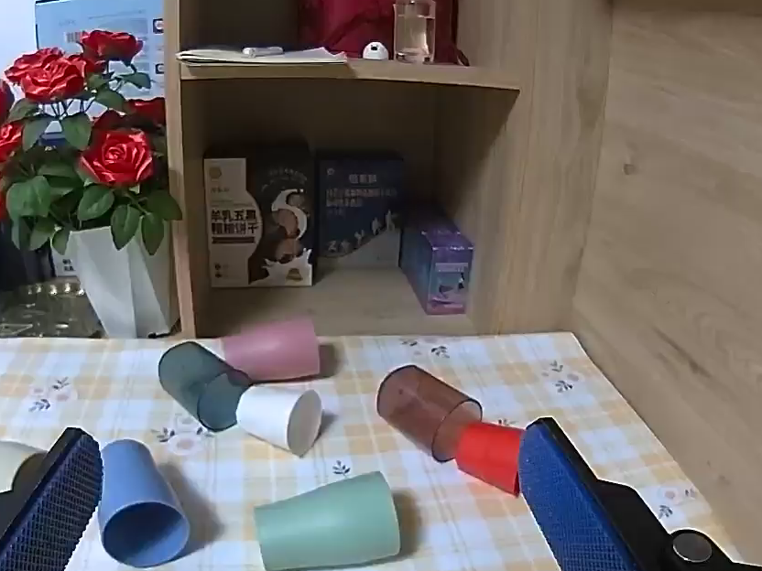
If this photo were mirrored left to right, would the blue cup at (143, 522) end up on the left half? -> No.
In a mirror-image copy of this picture, where would the red cup at (484, 447) be relative to the green cup at (337, 525): left or right? -> Left.
If the blue cup at (143, 522) were knocked directly away from the pink cup at (270, 352), would it slide toward the right or left edge of the picture? -> Left.
If fog creeps into the image from the bottom edge, which of the pink cup at (270, 352) or the blue cup at (143, 522) is swallowed first? -> The blue cup.
Reading the image line by line, starting at the top like a page of text, which of the pink cup at (270, 352) or the blue cup at (143, 522) comes later? -> The blue cup.
